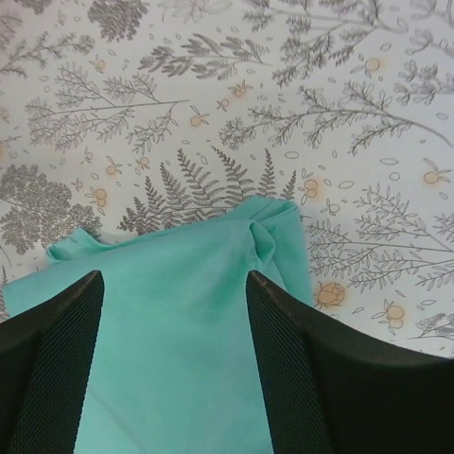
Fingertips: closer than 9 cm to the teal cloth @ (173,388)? no
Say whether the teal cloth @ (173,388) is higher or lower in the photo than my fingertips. lower
